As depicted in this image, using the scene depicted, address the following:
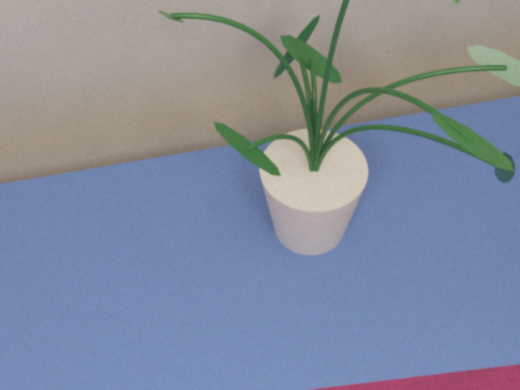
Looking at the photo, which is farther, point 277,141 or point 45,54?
point 45,54

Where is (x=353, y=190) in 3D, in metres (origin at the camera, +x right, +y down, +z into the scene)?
(0.072, -0.003, 0.684)

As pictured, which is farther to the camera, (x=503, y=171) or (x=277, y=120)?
(x=277, y=120)

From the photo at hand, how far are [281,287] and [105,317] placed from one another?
0.143 meters

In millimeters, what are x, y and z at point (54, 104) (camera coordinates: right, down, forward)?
(-188, -83, 815)

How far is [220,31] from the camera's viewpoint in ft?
2.596

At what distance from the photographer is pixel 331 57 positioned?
1.937ft

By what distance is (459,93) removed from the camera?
931mm

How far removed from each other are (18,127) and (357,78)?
0.330 m

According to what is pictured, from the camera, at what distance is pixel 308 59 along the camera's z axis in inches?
26.50

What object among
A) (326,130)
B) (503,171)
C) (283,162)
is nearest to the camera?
(503,171)

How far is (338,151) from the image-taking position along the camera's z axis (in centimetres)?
70.9

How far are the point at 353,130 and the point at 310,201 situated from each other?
0.074m

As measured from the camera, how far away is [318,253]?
73.8cm

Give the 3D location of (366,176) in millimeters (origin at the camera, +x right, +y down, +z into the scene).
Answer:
(83, -14, 693)

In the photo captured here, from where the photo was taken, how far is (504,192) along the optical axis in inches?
30.74

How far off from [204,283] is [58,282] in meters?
0.119

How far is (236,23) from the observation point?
1.873ft

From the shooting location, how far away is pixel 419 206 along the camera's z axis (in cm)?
77.1

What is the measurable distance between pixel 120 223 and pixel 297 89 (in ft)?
0.730

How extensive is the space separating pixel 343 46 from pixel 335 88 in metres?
0.056

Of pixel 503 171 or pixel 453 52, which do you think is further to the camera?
pixel 453 52

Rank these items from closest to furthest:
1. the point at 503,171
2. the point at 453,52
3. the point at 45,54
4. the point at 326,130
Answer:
the point at 503,171 → the point at 326,130 → the point at 45,54 → the point at 453,52
